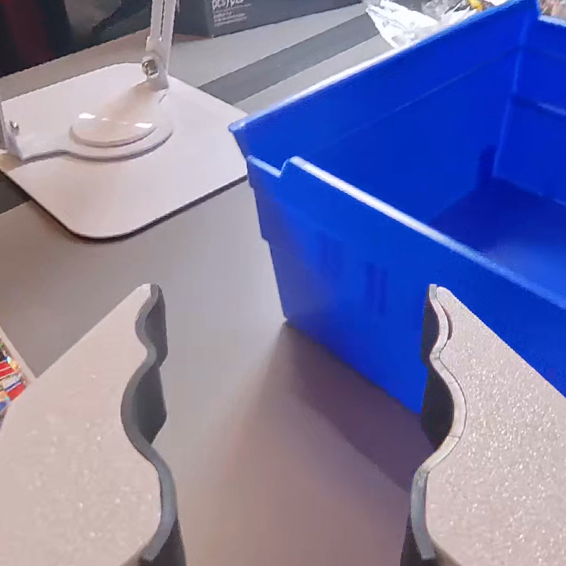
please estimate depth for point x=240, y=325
~29.1 centimetres.

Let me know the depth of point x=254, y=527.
~20.8 centimetres.

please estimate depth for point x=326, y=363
~26.9 centimetres.

